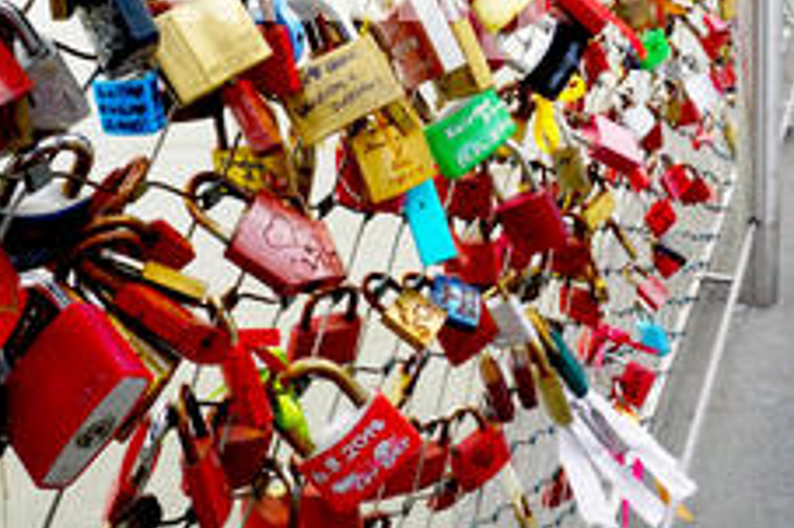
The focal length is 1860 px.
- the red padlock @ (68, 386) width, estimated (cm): 4.0
